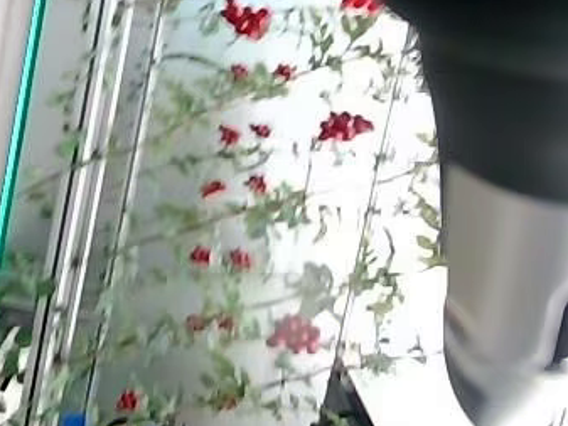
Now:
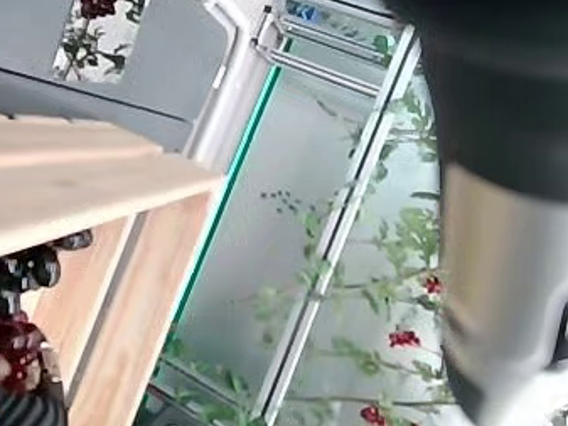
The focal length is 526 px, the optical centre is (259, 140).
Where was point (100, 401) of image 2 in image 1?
out of view
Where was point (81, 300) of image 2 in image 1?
out of view
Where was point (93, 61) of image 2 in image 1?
out of view
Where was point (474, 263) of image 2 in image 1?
on the gripper
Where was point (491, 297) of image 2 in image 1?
on the gripper
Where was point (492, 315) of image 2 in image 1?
on the gripper
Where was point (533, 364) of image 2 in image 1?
on the gripper
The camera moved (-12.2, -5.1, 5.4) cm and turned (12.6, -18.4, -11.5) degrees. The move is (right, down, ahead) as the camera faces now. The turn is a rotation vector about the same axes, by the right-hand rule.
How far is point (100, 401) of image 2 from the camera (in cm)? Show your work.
In image 1: out of view, so can't triangulate
Depth ≈ 48.4 cm
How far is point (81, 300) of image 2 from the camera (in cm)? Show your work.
In image 1: out of view, so can't triangulate
Depth ≈ 49.6 cm
